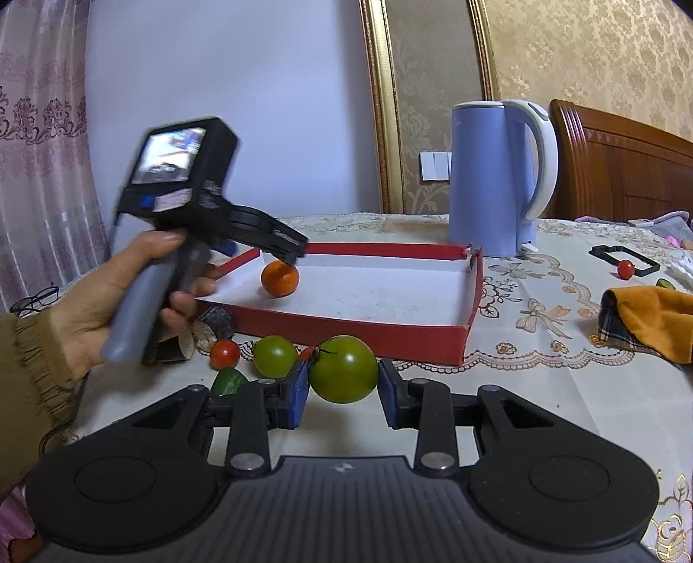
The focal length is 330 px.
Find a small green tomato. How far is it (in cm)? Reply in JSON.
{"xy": [275, 355], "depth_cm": 23.6}
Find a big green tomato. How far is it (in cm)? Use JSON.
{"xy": [344, 368], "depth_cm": 13.1}
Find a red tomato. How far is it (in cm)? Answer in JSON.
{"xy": [225, 353], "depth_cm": 25.7}
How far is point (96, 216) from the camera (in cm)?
112.6
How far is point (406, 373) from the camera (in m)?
0.238
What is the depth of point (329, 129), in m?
0.994
